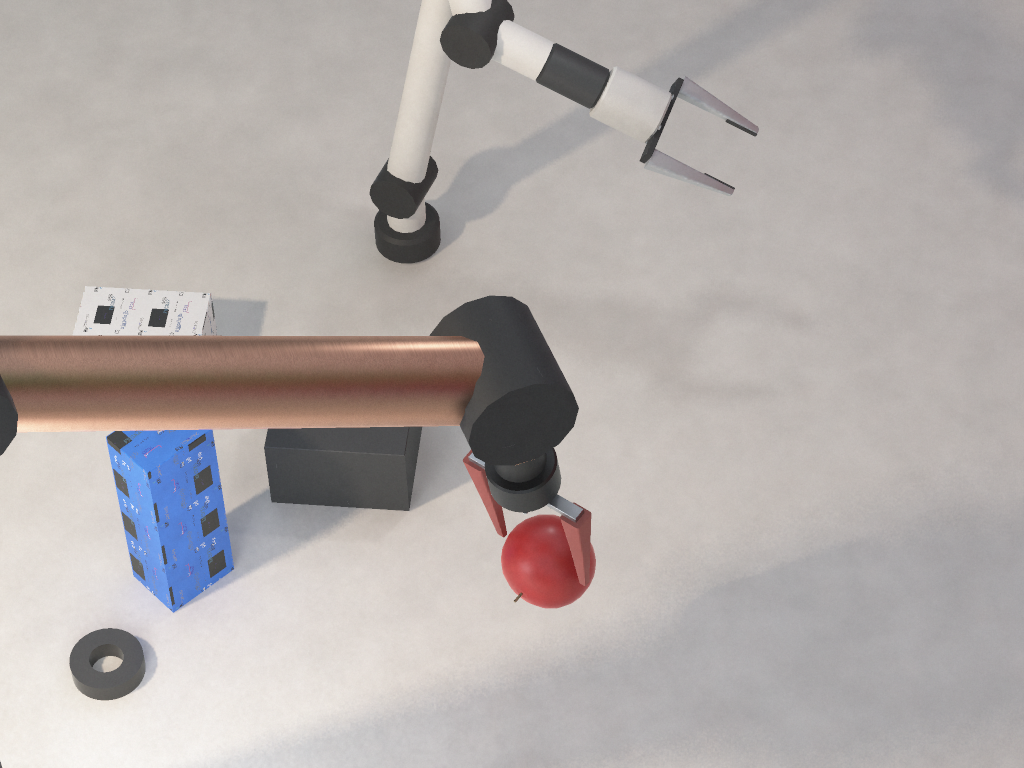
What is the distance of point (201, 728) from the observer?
2690 mm

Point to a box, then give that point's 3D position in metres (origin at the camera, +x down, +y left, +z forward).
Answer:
(172, 510), at (0.115, 0.309, 2.679)

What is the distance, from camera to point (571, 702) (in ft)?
8.85

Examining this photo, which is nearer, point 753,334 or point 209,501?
point 209,501

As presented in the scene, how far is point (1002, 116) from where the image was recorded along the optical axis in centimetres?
318.9

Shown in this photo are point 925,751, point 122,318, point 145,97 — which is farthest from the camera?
point 145,97

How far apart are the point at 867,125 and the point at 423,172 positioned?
518 millimetres

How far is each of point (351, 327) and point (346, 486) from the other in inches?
9.37

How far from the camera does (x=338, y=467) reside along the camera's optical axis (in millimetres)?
2809

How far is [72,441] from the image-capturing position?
2918 millimetres

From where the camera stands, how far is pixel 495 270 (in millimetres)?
3057

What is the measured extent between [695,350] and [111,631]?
2.173 feet

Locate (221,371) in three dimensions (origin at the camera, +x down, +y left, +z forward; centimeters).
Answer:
(-0.9, 21.8, 221.1)

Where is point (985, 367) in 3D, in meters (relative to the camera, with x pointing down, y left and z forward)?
(-0.017, -0.476, 2.954)

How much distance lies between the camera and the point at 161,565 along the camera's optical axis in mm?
2726

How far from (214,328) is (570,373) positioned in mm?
363

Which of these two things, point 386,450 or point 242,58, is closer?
point 386,450

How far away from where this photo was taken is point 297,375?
223.7 cm
